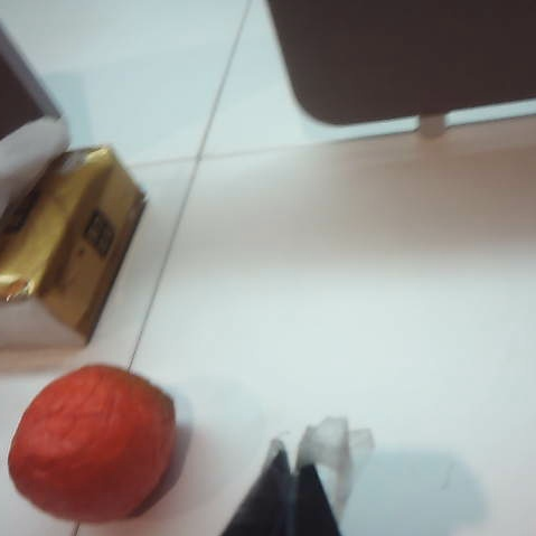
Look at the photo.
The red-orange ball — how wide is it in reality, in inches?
2.8 in
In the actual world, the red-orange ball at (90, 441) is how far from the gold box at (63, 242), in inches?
6.0 in
